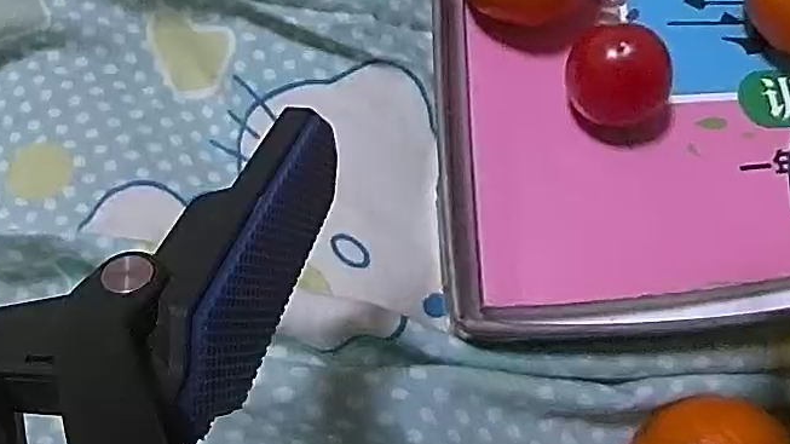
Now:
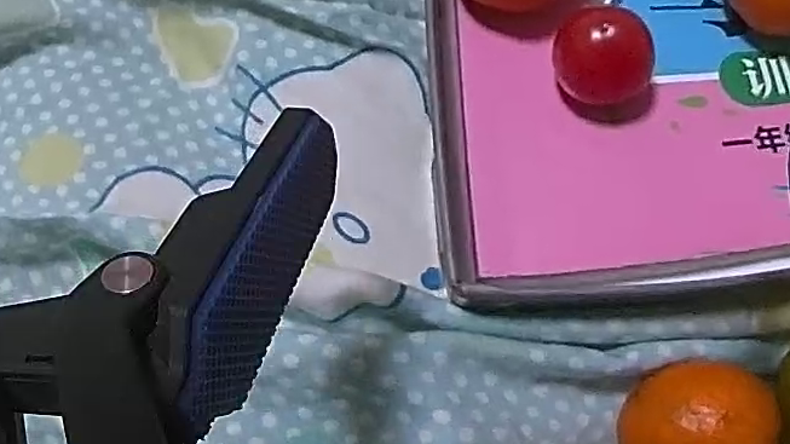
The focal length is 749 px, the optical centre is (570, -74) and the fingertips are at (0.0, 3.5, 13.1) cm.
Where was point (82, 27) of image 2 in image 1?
[74, 32]
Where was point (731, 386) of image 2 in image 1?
[743, 424]
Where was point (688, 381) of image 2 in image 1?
[699, 418]
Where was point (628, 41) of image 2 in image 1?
[645, 60]
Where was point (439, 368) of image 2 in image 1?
[440, 405]
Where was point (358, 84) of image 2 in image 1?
[360, 97]
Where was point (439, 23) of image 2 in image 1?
[447, 35]
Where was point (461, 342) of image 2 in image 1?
[464, 378]
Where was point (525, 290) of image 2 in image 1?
[532, 323]
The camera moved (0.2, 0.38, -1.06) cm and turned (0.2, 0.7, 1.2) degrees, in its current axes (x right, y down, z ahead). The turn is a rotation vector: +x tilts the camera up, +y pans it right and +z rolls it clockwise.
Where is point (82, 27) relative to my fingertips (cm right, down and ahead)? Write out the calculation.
Match in image 1: (74, 32)
Lens distortion: too large to triangulate
Depth ≈ 18.8 cm
Right of the camera ≈ -14.6 cm
Down from the camera ≈ 3.0 cm
Offset = (right, down, depth) − fingertips = (-14.6, 3.0, 18.8) − (0.0, 3.5, 13.1) = (-14.6, -0.5, 5.7) cm
Between the fingers? no
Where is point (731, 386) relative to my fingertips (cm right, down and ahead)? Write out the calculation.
Match in image 1: (743, 424)
Lens distortion: too large to triangulate
Depth ≈ 14.5 cm
Right of the camera ≈ 3.7 cm
Down from the camera ≈ 10.5 cm
Offset = (right, down, depth) − fingertips = (3.7, 10.5, 14.5) − (0.0, 3.5, 13.1) = (3.7, 7.0, 1.4) cm
Between the fingers? no
